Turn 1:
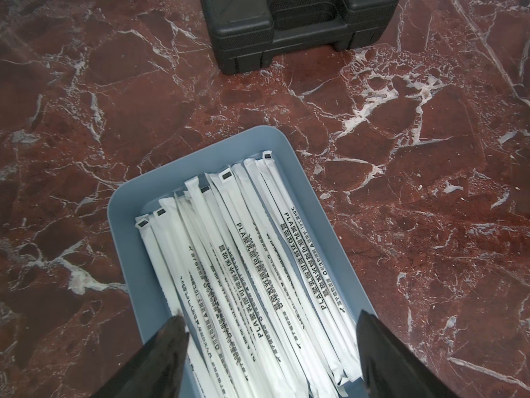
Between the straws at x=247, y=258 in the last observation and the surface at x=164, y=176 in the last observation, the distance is 0.12 m.
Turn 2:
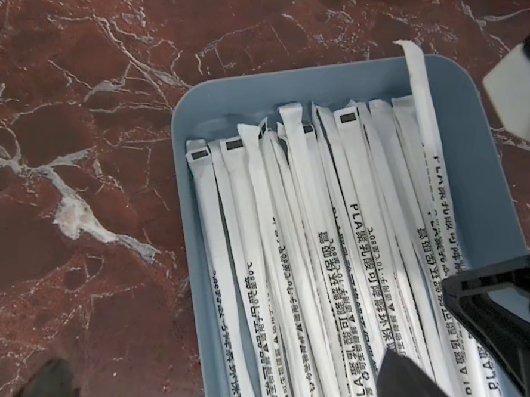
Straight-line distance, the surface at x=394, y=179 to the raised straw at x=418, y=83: 0.06 m.
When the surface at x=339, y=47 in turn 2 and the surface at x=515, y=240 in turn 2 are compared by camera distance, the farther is the surface at x=339, y=47 in turn 2.
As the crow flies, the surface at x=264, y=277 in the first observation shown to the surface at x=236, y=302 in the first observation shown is 0.04 m.
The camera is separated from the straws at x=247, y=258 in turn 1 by 0.23 m.
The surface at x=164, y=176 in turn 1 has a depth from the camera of 0.23 m.
